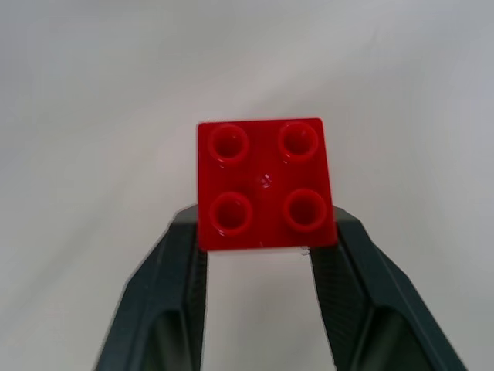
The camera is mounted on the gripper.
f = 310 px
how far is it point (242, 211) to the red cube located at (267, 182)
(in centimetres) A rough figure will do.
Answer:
Around 1 cm
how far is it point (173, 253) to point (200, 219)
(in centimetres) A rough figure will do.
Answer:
Around 1 cm
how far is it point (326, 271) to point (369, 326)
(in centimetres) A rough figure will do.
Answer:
Around 2 cm
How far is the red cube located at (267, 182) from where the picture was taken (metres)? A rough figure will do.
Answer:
Around 0.07 m
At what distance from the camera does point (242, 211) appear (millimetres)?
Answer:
Around 68 mm
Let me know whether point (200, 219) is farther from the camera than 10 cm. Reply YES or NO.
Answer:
NO
